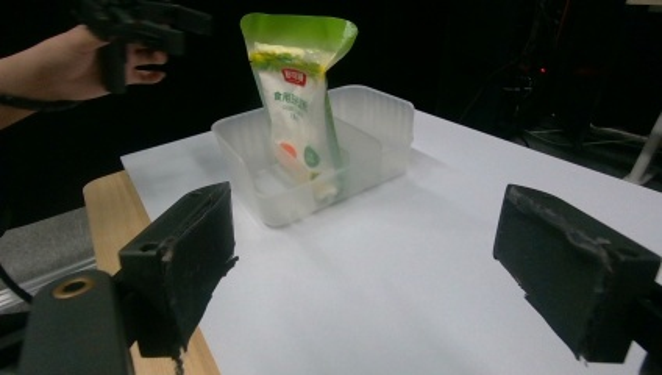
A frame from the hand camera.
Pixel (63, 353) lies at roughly 0.05 m from the camera.
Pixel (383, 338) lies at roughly 0.27 m from the camera.
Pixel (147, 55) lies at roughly 0.43 m from the camera.
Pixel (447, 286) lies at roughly 0.31 m from the camera.
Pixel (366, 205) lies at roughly 0.42 m from the camera.
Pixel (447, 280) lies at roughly 0.31 m from the camera.
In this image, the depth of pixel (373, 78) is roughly 1.62 m.
